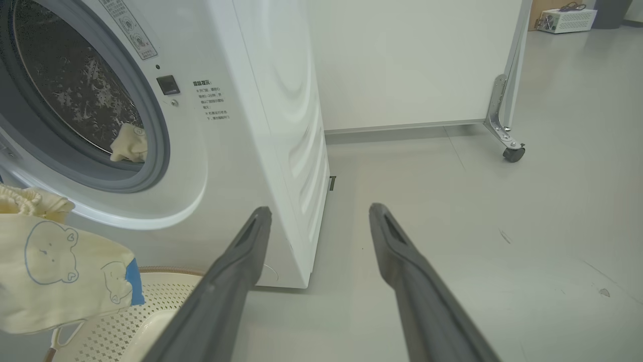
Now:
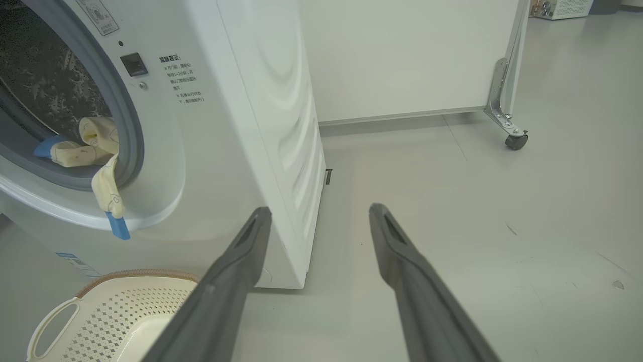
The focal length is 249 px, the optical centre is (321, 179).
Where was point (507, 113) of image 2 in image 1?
[506, 126]
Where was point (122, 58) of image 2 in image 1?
[158, 79]
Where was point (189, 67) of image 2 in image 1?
[218, 90]
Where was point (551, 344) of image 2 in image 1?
[538, 347]
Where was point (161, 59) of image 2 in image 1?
[194, 83]
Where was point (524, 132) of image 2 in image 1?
[521, 146]
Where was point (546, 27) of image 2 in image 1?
[549, 40]
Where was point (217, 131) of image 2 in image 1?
[238, 145]
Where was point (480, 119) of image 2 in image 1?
[480, 131]
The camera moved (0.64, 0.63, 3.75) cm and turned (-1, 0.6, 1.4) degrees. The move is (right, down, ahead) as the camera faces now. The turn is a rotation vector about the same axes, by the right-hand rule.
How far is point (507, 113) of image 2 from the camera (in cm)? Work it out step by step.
Match in image 1: (506, 126)
Lens distortion: small
Corrected for the turn = (506, 126) rotated by (1, -0.6, -1.4) degrees = (501, 117)
Parallax in x = 501 − 507 = -6 px, too small to triangulate
Estimated depth ≈ 82.1 cm
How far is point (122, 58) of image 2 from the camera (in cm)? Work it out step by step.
Match in image 1: (158, 79)
Lens distortion: too large to triangulate
Estimated depth ≈ 24.9 cm
